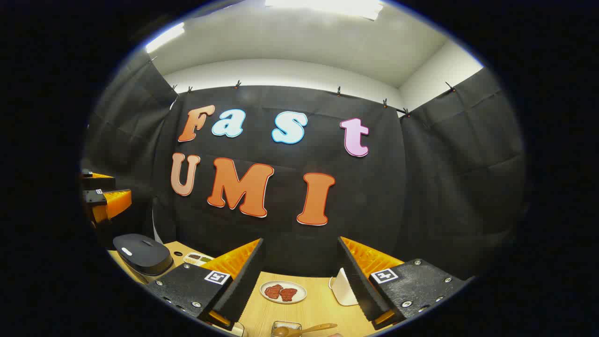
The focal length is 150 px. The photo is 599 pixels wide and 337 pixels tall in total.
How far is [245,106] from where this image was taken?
0.838 metres

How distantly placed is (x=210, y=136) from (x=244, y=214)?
564mm

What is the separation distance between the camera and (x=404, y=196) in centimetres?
75.0

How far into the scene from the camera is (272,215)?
71.2 centimetres

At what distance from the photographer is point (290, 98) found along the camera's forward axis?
34.29 inches

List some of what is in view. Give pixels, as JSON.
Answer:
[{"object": "plate", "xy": [283, 291]}, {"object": "small clear container", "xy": [286, 324]}, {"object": "wooden spoon", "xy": [304, 330]}]

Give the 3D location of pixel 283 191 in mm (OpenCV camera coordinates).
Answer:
(-82, 110, 737)

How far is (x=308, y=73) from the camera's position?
164.5cm

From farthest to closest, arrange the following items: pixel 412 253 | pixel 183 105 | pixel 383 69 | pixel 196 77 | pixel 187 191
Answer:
pixel 383 69, pixel 196 77, pixel 183 105, pixel 187 191, pixel 412 253

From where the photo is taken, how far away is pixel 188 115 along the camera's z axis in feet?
2.675

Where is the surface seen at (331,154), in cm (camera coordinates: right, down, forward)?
(16.5, -10.1, 78.9)

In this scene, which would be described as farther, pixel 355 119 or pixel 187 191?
pixel 355 119

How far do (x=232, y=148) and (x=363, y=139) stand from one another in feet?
2.485

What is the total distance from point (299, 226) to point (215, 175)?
55.0 cm

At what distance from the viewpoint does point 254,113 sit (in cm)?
83.0

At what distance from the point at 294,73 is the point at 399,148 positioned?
1701 mm

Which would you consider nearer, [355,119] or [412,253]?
[412,253]

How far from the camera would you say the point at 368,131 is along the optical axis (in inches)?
33.14
